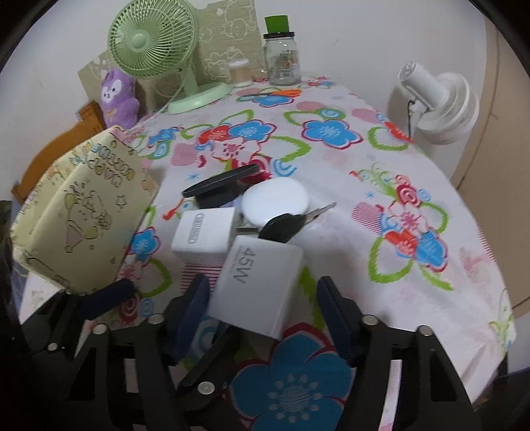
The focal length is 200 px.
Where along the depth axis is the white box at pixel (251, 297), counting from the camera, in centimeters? The depth is 10.7 centimeters.
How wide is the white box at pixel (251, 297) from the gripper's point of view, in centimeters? Somewhere near 4.3 centimeters.
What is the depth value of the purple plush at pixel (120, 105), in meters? About 0.384 meters.
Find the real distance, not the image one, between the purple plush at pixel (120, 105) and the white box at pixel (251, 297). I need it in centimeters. Around 60.6 centimeters.
